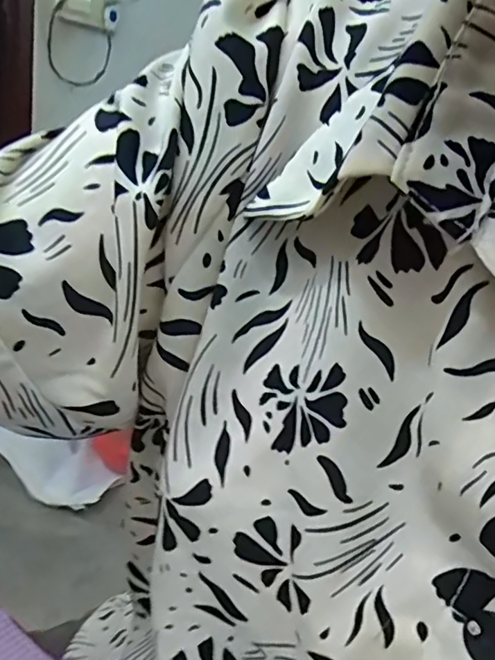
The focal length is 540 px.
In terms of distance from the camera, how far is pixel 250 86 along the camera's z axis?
0.167 meters

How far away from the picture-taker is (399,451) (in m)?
0.144

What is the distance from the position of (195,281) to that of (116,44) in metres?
1.445

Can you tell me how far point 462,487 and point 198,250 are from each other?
101 millimetres

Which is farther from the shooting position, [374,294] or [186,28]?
[186,28]

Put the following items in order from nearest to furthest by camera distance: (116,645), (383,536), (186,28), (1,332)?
(383,536)
(1,332)
(116,645)
(186,28)

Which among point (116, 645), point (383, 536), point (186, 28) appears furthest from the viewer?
point (186, 28)

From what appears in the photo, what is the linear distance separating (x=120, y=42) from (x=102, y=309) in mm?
1441

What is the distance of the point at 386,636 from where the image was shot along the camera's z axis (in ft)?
0.442

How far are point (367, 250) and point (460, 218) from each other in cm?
3.4

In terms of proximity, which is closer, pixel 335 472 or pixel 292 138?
pixel 335 472

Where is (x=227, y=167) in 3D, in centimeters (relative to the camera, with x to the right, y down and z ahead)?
(-0.6, -5.0, 16.6)

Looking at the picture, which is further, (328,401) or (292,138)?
(292,138)

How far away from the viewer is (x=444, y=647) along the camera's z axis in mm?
127

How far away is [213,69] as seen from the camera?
0.164 metres

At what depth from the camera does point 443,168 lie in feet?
0.397

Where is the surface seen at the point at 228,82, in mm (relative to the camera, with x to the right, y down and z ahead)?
(-6, -75, 165)

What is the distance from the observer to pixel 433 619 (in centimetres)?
13.0

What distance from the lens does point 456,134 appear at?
125 millimetres

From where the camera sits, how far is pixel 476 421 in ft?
0.400

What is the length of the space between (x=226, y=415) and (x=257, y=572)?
4.8 cm

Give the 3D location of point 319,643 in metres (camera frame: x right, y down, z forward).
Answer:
(0.019, 0.083, 0.143)

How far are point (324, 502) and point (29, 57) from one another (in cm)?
146.7
